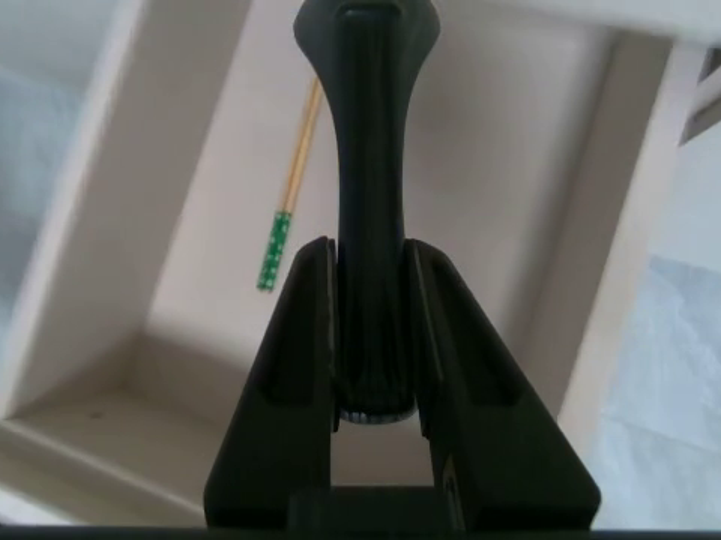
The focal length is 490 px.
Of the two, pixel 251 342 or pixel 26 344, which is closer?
pixel 26 344

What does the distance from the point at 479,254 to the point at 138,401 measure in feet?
1.091

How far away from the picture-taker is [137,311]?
0.433 metres

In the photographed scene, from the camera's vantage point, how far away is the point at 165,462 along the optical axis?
0.346 metres

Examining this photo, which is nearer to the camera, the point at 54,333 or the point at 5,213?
the point at 54,333

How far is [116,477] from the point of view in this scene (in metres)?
0.311

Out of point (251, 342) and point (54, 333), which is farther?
point (251, 342)

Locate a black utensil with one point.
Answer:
(367, 90)

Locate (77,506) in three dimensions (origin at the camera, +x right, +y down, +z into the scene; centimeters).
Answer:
(-17.0, 14.2, 28.7)

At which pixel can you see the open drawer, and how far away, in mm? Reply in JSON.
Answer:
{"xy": [81, 257], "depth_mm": 342}

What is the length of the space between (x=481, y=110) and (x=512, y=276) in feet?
0.490

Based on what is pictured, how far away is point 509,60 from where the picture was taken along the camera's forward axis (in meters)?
0.436

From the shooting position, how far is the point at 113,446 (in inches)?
13.39

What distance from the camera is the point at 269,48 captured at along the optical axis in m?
0.454

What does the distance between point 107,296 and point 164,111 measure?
0.507 feet

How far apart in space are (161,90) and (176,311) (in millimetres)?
197

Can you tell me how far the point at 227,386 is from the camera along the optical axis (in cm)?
44.7

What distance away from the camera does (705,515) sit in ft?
2.544

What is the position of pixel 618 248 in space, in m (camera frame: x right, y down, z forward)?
(0.160, -0.014, 0.315)
